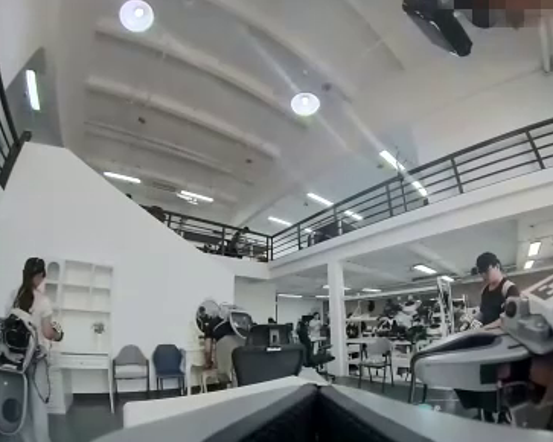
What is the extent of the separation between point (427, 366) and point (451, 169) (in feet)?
15.165

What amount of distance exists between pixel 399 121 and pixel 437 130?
0.913 m

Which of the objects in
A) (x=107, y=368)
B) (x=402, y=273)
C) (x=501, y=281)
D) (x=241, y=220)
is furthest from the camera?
(x=241, y=220)

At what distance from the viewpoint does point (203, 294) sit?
3.875 metres

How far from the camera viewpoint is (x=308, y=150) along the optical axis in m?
6.350

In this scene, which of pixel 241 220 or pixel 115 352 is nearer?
pixel 115 352

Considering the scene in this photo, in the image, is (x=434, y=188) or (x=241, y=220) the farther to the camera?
(x=241, y=220)

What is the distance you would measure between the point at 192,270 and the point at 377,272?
4145 millimetres

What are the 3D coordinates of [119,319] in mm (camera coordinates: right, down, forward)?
(-2247, 1245, 2770)

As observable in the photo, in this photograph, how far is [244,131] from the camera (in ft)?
20.239

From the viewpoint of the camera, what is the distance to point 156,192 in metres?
7.603

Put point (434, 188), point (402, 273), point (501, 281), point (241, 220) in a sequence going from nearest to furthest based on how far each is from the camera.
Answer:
point (501, 281)
point (434, 188)
point (402, 273)
point (241, 220)

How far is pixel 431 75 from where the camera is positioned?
3.890 metres

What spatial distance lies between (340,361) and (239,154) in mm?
6055

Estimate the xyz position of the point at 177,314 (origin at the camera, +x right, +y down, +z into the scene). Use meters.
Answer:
(-1.630, 1.428, 3.393)

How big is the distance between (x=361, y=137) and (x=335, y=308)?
4.106 metres

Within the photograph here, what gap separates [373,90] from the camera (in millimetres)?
4734

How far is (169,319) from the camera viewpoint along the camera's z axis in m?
3.284

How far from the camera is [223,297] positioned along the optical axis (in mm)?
4204

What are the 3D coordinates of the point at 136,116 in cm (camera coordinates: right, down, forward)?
(-354.0, -274.5, 552.1)

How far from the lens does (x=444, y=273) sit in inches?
203.06

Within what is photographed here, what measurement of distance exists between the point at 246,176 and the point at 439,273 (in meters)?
6.508

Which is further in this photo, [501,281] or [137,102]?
[137,102]
